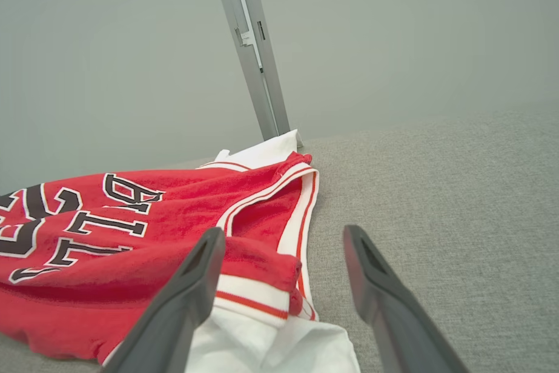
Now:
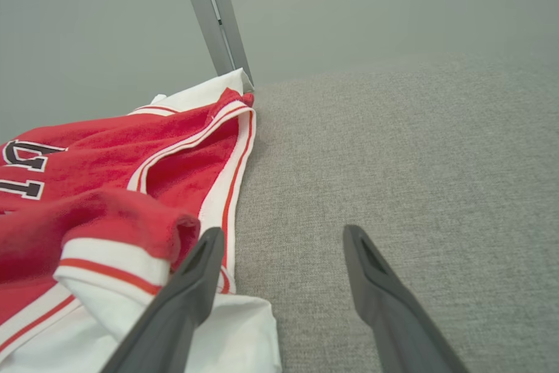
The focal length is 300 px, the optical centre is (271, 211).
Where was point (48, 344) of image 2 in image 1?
hidden
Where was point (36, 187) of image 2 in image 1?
[141, 226]
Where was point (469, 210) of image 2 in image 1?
[506, 259]
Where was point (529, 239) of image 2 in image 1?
[557, 285]
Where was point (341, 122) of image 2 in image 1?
[387, 179]
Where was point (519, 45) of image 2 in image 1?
[541, 111]
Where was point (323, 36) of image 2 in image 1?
[356, 93]
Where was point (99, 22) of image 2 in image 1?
[160, 81]
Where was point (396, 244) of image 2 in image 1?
[446, 286]
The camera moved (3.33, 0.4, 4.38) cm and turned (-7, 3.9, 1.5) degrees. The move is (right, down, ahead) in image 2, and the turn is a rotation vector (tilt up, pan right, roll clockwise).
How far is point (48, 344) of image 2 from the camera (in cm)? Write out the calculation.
In image 1: hidden, so can't triangulate
Depth by eye ≈ 14.3 cm
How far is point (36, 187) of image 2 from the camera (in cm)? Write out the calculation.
In image 1: (141, 226)
Lens distortion: small
With the camera's turn undone = (141, 226) rotated by (7, -3.9, -1.5) degrees = (116, 193)
Shift in x = 116 - 36 = 80 px
Pixels from centre = 116 - 271 = -155 px
Depth = (focal length * move right - pixels from centre * move ahead) / shift = (300 * 3.33 - (-155) * 4.38) / 80 = (999 - (-678.9)) / 80 = 1677.9 / 80 = 21.0 cm
